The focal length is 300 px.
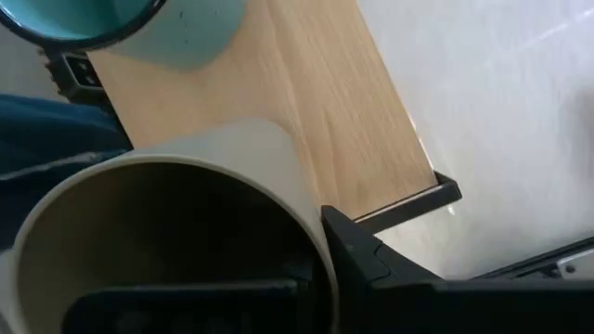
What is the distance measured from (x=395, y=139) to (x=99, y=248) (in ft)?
0.590

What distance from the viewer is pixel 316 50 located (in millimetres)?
210

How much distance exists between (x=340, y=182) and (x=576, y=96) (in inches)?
11.96

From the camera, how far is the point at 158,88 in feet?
0.755

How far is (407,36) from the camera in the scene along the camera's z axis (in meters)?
0.339

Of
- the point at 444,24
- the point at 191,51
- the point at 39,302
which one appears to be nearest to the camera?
the point at 39,302

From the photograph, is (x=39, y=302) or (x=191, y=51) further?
(x=191, y=51)

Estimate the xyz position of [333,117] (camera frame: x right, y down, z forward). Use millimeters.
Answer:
(27, -34, 214)

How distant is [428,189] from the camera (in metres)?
0.209

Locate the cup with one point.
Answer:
(168, 233)

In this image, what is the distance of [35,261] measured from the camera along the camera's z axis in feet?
0.262

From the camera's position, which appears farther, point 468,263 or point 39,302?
point 468,263

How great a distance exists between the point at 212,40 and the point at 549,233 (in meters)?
0.414

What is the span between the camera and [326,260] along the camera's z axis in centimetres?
6.9

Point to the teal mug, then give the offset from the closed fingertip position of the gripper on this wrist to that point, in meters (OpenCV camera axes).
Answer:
(140, 23), offset (-0.075, -0.077, 0.015)

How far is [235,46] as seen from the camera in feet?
0.713

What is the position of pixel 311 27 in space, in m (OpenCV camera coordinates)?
(0.011, -0.095, 0.208)

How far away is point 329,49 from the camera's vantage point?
0.209 meters

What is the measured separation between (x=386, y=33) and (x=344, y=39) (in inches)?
6.47
